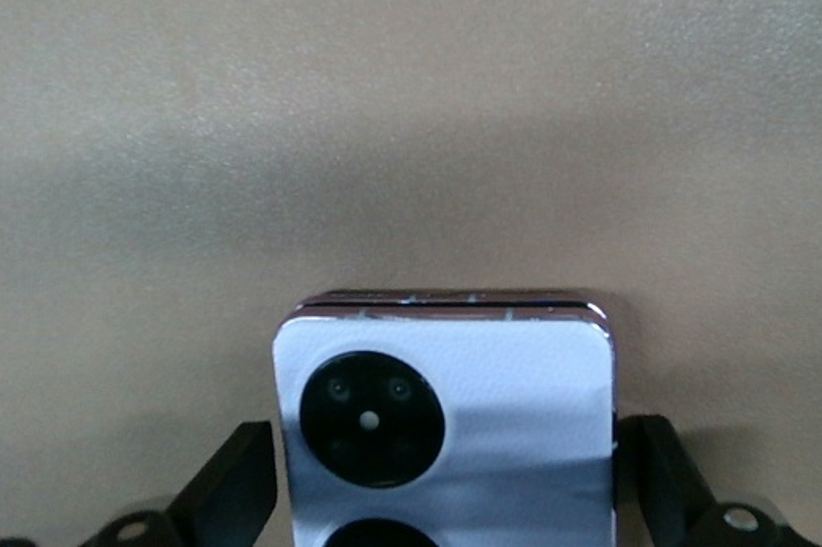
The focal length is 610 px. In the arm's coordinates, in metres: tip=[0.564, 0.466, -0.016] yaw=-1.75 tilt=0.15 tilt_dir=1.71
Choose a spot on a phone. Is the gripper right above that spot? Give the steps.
Phone: at (446, 445)
Spot straight below the gripper: (455, 430)
Gap right in the image ≈ 0.005 m
Gap up in the image ≈ 0.016 m, ignoring height (the point only appears below the landing spot because of the viewpoint)
Image right, in the arm's axes = (cos(yaw), sin(yaw)) = (cos(-1.75), sin(-1.75)) = (-0.178, -0.984)
Image up, in the arm's axes = (-sin(yaw), cos(yaw)) = (0.984, -0.178)
Move = gap right × image right + gap up × image up = 0.005 × (-0.178, -0.984) + 0.016 × (0.984, -0.178) = (0.015, -0.008) m
Target = tip + move = (0.564, 0.466) + (0.015, -0.008) = (0.579, 0.458) m
Distance to move = √(0.015² + (-0.008)²) = 0.017 m
Lined up (within 0.02 m)? 0.017 < 0.02, so yes
